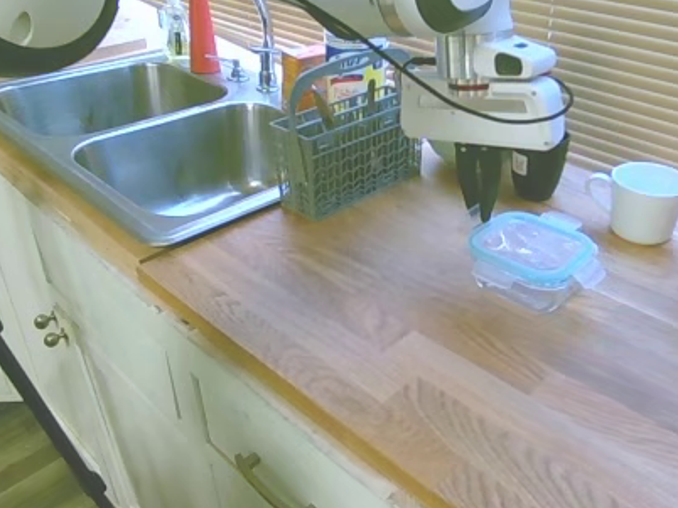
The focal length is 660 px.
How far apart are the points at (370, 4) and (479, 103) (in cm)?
17.3
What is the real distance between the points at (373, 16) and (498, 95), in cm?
16.5
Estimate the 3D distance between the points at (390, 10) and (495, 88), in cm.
14.8
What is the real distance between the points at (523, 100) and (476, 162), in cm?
10.6
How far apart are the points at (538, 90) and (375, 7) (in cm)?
18.5
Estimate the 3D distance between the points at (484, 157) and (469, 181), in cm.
3.9
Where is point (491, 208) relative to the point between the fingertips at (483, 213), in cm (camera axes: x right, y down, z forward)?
0.9, -0.6, -0.7
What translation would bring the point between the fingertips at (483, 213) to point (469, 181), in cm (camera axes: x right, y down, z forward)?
-1.8, -3.8, -1.8
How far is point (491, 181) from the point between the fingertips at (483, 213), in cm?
4.9
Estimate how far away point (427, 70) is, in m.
0.774
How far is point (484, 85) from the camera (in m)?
0.714
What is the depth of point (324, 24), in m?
0.684
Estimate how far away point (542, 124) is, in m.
0.687
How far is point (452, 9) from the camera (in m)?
0.605
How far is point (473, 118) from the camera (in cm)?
74.1
